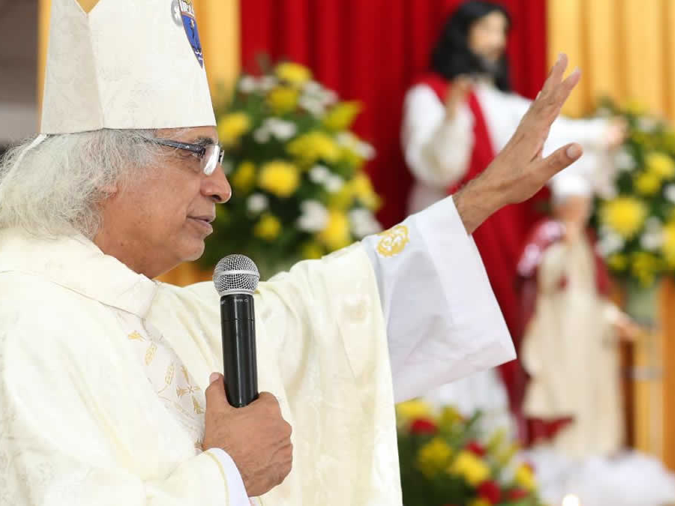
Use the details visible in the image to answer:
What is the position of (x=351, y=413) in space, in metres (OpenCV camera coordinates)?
(0.02, 0.27, 4.13)

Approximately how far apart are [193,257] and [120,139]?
22 cm

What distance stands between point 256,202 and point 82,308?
5215 mm

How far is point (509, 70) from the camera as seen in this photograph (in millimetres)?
10292

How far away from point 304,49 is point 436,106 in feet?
2.64

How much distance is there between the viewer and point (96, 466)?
121 inches

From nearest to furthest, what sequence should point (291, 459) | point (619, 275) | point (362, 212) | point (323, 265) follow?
point (291, 459) < point (323, 265) < point (362, 212) < point (619, 275)

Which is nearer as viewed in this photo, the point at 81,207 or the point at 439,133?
the point at 81,207

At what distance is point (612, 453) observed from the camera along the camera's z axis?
403 inches

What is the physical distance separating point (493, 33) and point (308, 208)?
4.89ft

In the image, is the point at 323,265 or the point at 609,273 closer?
the point at 323,265

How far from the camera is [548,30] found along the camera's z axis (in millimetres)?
11274

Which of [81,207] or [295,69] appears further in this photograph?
[295,69]

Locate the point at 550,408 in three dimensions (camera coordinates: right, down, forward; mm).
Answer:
(870, 638, 10025)

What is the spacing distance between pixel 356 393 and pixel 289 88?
4997 millimetres

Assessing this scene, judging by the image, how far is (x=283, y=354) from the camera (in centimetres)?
420

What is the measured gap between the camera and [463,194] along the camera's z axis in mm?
4338

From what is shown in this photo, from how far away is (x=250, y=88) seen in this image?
29.4 ft

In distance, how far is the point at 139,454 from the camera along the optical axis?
329cm

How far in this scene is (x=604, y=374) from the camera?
10.3 m

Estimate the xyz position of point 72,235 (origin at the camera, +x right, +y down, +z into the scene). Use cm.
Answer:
(-39, -3, 363)

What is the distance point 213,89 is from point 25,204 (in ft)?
18.5

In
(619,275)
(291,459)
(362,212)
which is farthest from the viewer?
(619,275)
